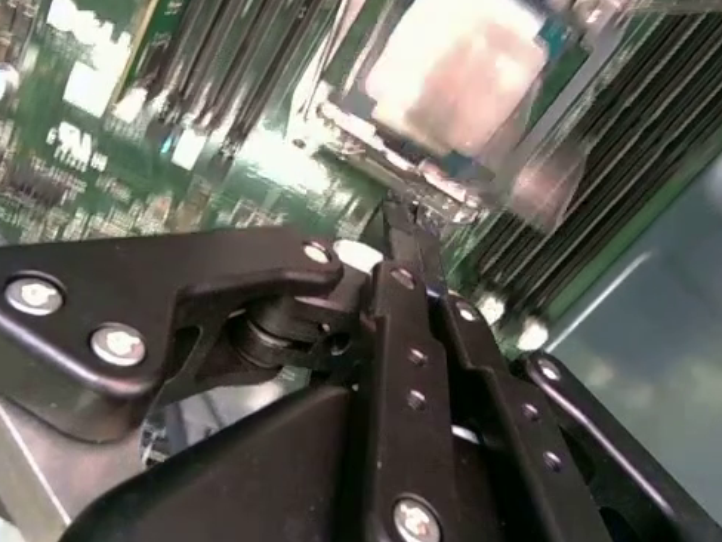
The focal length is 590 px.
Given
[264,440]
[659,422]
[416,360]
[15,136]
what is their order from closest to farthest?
[264,440]
[416,360]
[659,422]
[15,136]

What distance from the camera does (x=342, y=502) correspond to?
0.222 ft

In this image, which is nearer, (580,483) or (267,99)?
(580,483)

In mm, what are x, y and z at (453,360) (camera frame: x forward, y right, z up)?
(110, 17, -17)

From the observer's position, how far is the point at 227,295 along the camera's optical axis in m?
0.093

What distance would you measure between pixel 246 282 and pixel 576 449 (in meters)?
0.067

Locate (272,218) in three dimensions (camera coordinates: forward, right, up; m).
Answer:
(0.209, -0.031, 0.019)

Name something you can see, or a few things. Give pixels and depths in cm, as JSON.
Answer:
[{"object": "cpu", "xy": [459, 59], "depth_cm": 17.4}, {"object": "motherboard socket", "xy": [577, 2], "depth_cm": 16.9}]

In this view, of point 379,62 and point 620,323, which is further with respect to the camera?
point 620,323

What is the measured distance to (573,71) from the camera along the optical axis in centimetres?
18.0

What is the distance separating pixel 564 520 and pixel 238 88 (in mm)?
155

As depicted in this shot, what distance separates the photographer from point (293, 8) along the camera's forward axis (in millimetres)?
172

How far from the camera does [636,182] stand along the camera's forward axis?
0.651ft

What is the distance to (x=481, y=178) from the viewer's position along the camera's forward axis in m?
0.195

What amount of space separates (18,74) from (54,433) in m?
0.160

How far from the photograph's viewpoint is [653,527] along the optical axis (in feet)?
0.306

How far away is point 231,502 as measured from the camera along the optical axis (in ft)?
0.203
